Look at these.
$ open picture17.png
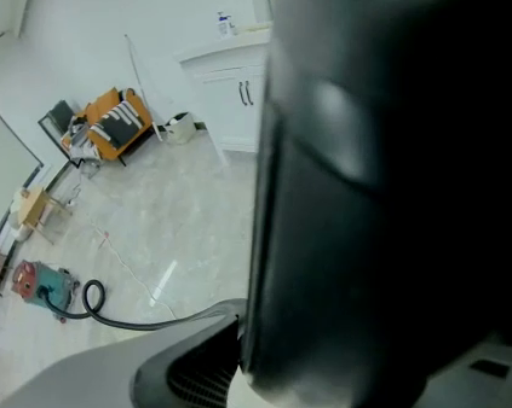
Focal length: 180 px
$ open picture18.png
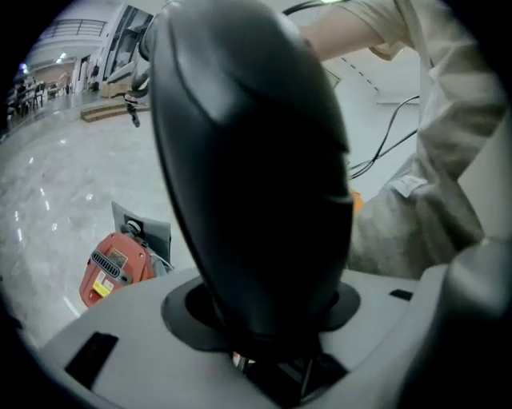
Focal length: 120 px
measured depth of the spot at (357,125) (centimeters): 181
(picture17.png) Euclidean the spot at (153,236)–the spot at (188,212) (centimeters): 29
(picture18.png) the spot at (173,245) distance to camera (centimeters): 68
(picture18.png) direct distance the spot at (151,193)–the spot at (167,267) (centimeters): 80
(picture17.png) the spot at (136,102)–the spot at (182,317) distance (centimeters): 217
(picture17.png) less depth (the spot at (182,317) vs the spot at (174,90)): spot at (182,317)
